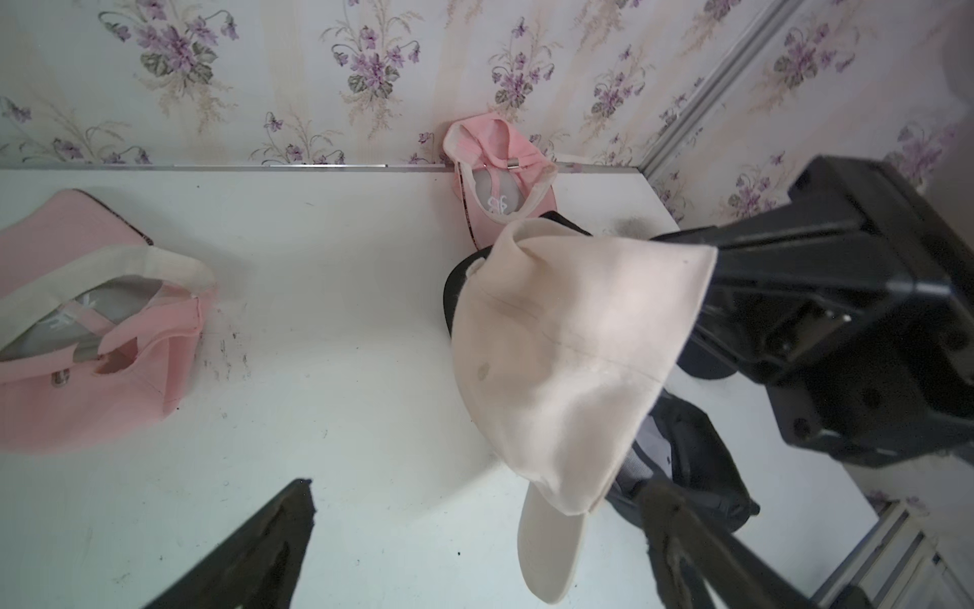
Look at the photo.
In the pointing direction, the distance still to close between the jaws and the cream strap at <109, 263> is 244mm.
The horizontal offset in the image from the tool tip to the cream strap at <109, 263> is 355mm left.
